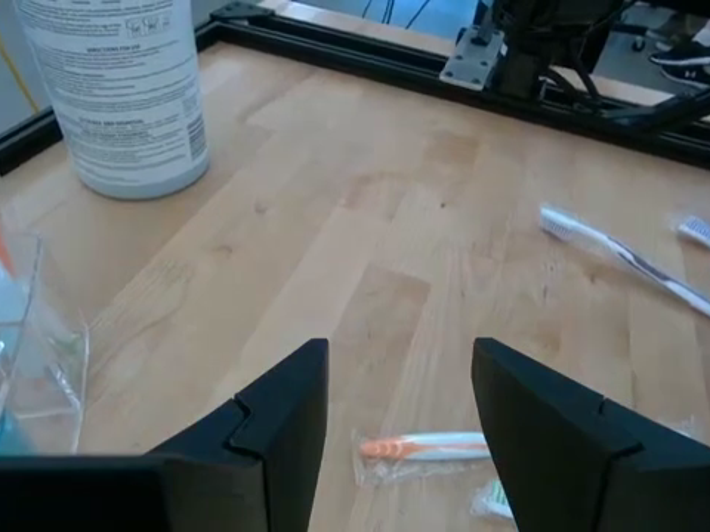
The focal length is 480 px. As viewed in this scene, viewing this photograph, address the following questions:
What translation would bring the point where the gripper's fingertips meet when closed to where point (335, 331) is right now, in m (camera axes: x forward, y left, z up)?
(0.197, 0.023, -0.022)

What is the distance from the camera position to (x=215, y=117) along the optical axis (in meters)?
0.467

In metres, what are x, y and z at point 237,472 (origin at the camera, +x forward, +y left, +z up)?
(0.051, 0.013, -0.022)

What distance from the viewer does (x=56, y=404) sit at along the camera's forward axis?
25.5 cm

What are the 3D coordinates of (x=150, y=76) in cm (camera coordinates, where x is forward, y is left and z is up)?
(31.3, 13.4, 12.4)

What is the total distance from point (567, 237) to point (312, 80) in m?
0.324

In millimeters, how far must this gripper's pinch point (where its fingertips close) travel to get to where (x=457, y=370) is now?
198

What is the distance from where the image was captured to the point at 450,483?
0.807 feet

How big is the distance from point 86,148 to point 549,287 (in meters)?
0.349

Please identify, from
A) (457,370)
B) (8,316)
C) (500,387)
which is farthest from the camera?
(457,370)

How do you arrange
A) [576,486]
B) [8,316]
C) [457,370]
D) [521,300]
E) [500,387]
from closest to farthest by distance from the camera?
1. [576,486]
2. [500,387]
3. [8,316]
4. [457,370]
5. [521,300]

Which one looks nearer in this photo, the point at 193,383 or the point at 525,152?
the point at 193,383

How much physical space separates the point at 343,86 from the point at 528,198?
0.808 ft

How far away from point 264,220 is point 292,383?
0.988 ft

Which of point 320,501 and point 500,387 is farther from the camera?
point 320,501

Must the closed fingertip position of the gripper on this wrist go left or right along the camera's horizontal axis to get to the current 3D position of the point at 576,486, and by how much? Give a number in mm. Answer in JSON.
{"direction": "right", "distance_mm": 20}

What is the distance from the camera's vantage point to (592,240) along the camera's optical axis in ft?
1.281

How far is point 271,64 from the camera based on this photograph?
558 mm

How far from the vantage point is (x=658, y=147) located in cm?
49.3

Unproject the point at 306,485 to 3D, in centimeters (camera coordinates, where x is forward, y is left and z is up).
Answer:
(8.4, 0.8, -3.9)

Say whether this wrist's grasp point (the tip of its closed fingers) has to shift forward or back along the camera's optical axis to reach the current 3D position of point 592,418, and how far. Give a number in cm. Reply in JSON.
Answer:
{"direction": "back", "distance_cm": 4.2}

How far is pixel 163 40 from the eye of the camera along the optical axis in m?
0.305

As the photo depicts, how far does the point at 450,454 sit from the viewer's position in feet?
0.833

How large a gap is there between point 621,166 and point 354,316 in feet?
1.121

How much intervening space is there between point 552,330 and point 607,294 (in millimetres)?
63

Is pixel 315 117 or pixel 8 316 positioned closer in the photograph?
pixel 8 316

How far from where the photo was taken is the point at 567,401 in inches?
2.89
